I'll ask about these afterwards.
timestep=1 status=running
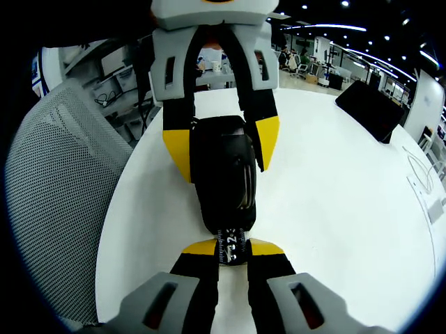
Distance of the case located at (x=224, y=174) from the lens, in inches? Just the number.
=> 3.6
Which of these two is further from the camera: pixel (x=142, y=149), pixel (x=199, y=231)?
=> pixel (x=142, y=149)
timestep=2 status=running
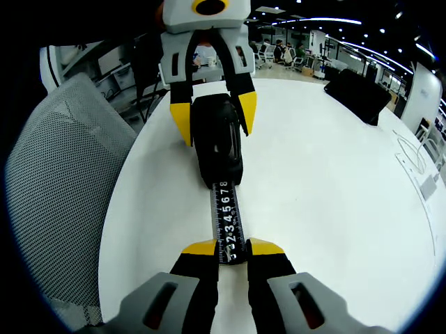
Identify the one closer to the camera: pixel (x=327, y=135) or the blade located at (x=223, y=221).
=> blade located at (x=223, y=221)
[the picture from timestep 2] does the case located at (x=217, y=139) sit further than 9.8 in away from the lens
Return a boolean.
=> False
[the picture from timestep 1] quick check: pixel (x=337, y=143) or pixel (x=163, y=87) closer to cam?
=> pixel (x=163, y=87)
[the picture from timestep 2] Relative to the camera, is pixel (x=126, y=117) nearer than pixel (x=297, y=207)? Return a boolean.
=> False
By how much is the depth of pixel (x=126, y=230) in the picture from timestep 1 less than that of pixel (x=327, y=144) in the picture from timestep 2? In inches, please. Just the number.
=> 2.9
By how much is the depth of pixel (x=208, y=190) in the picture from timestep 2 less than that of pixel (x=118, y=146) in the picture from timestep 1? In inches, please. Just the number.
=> 1.9
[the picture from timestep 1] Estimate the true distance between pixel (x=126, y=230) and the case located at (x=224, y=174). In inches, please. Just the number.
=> 5.5
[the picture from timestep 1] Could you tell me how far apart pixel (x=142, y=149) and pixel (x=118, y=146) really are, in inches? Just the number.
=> 2.0
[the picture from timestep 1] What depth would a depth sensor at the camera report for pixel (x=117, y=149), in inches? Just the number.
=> 8.3
